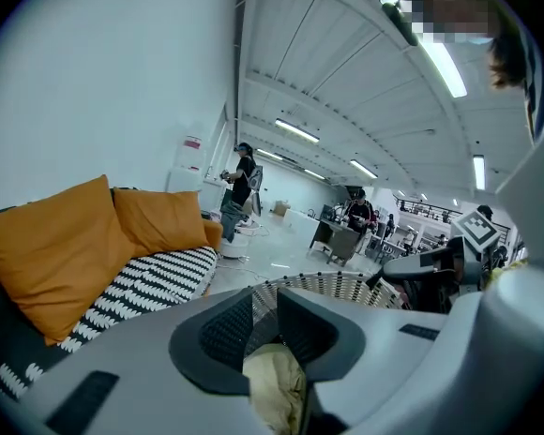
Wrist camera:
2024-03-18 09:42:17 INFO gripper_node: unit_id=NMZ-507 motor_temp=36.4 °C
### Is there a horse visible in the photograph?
No, there is not.

### How far off is the spot at pixel (228, 94) from whoever took this picture?
approx. 2.17 m

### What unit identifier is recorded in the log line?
The recorded unit identifier is NMZ-507.

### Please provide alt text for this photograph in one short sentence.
A wide-angle view of a bright indoor workspace with a sofa, people in the background and a gripper in the foreground.

### Which lies at the greater depth: the spot at pixel (272, 103) or the spot at pixel (384, 129)?
the spot at pixel (272, 103)

### Which is the more faraway one, the basket at (343, 283) or the spot at pixel (213, 272)?
the spot at pixel (213, 272)

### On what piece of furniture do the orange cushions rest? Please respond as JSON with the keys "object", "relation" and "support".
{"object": "orange cushions", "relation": "on", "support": "sofa"}

